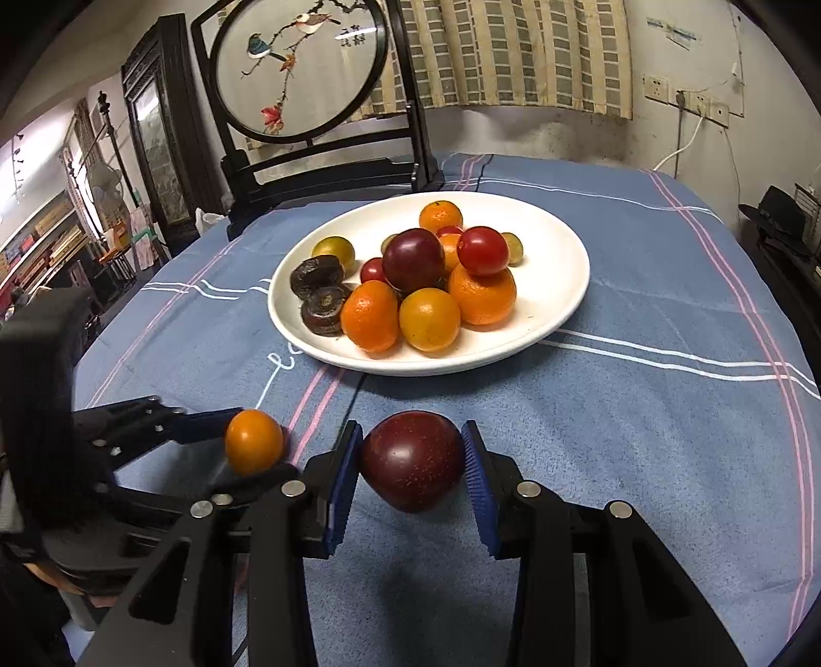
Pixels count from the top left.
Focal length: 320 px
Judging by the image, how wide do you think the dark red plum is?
roughly 3.8 cm
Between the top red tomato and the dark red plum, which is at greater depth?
the top red tomato
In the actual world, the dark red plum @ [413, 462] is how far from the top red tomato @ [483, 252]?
roughly 11.8 cm
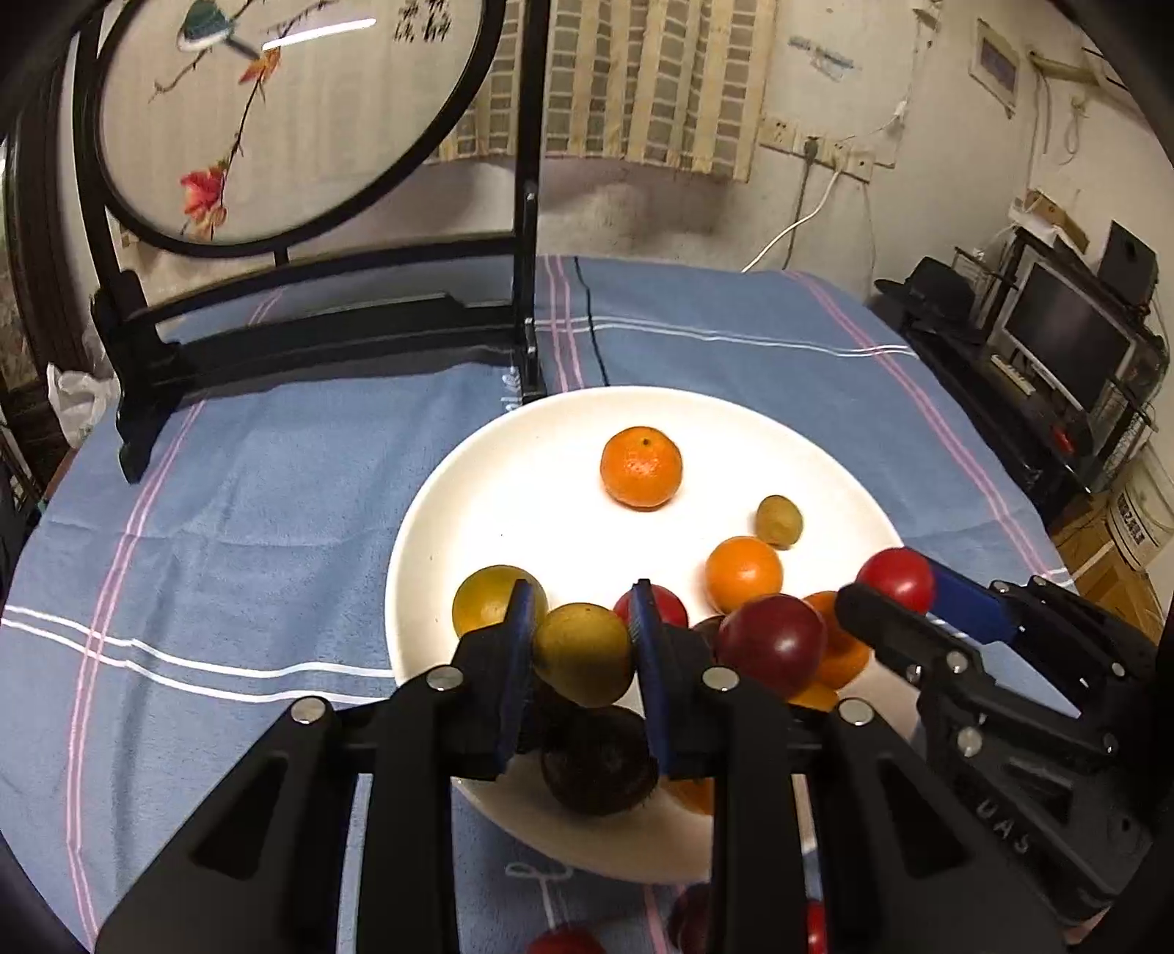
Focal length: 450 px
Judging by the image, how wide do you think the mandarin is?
roughly 4.3 cm
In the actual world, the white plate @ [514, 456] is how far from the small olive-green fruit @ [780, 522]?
roughly 14.4 cm
